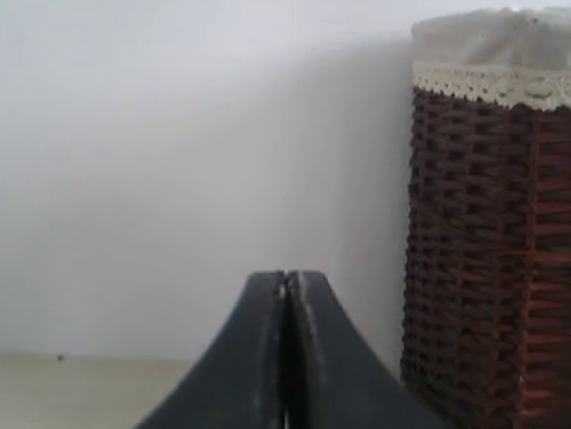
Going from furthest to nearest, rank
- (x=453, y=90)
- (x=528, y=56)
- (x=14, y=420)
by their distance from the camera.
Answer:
(x=14, y=420) → (x=453, y=90) → (x=528, y=56)

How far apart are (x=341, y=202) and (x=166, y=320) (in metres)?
0.227

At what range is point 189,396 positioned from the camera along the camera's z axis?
3.11 inches

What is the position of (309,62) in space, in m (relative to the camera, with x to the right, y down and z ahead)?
(0.024, -0.150, 0.639)

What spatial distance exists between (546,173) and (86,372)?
1.617 ft

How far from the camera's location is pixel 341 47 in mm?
633

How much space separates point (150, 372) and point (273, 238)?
0.608 feet

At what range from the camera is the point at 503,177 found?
1.441ft

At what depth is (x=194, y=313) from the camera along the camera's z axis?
722mm

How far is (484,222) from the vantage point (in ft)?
1.524

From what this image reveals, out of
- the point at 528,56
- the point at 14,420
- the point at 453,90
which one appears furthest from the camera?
the point at 14,420

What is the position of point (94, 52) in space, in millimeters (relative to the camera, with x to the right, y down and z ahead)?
(-190, -160, 642)

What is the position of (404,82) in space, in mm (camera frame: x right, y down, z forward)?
(118, -131, 644)

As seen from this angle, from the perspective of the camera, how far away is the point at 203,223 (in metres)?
0.696

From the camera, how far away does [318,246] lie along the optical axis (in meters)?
0.703

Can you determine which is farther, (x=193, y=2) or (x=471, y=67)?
(x=193, y=2)

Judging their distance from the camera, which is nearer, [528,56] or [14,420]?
[528,56]

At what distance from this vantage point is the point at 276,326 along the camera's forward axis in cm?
9.7

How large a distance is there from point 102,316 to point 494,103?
475mm

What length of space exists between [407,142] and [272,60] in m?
0.160

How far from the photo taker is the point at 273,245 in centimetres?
70.3

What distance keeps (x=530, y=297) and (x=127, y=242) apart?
0.416m
